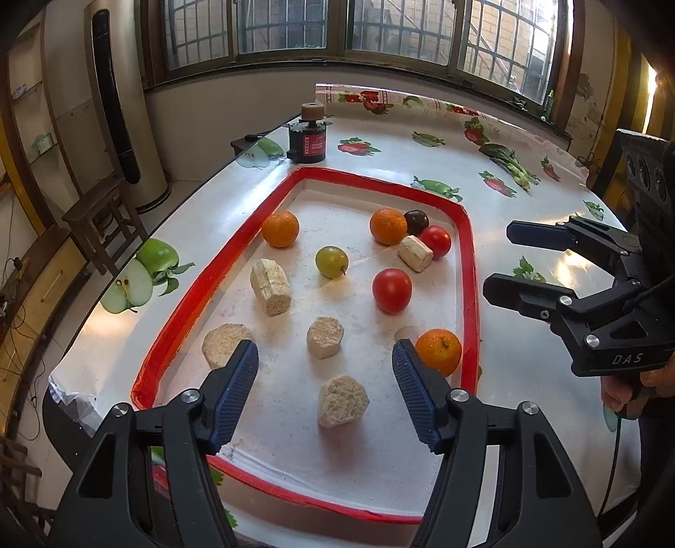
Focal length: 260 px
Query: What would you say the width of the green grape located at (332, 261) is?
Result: 1.0 in
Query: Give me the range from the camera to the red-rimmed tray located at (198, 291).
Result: 7.2 in
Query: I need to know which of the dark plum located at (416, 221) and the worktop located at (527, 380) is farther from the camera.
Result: the dark plum
